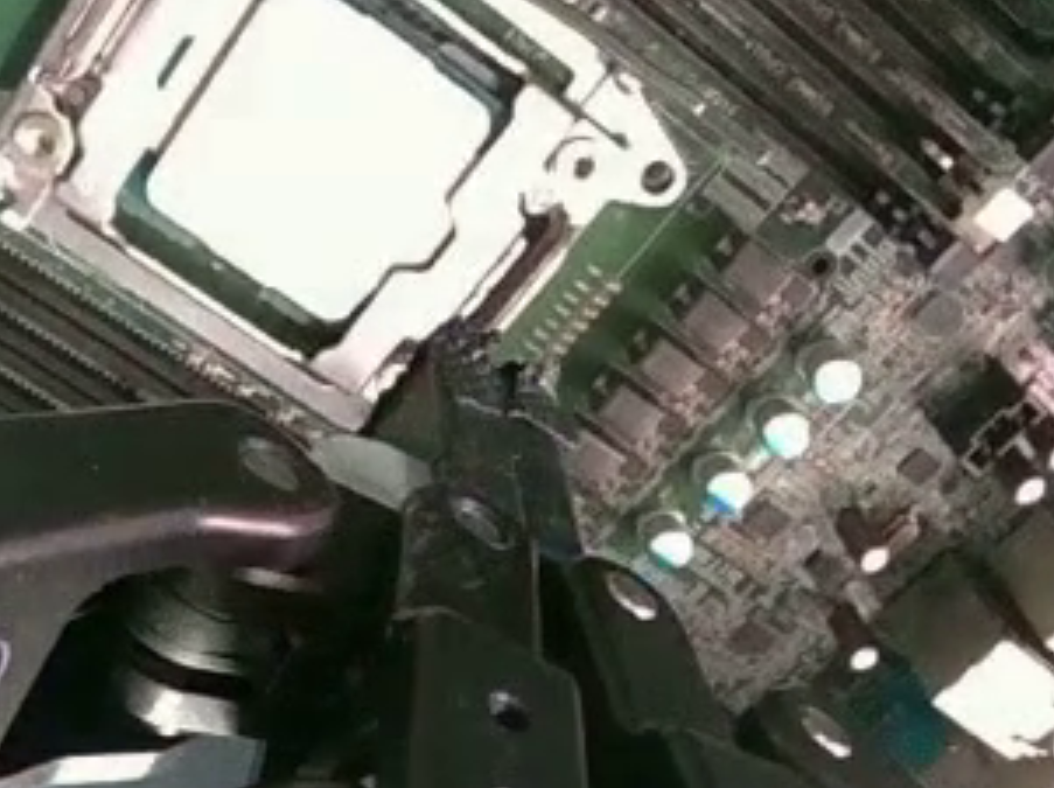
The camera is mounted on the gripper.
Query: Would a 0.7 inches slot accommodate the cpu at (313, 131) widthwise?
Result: no
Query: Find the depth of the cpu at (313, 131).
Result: Looks like 209 millimeters.
